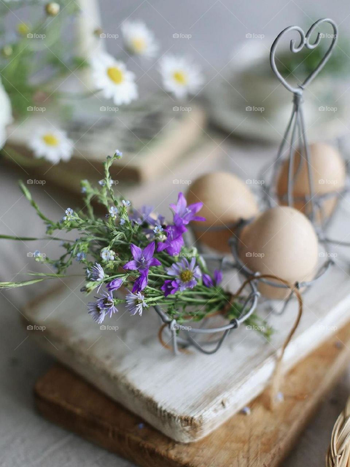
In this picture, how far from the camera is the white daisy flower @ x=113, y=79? 54.3 cm
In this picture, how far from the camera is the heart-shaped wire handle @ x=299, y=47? 40.5 cm
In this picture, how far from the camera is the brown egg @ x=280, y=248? 43.0 cm
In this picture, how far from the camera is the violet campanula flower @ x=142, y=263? 39.2 cm
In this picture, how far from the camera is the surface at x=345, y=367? 50.1 cm
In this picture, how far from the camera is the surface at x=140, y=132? 64.8 cm
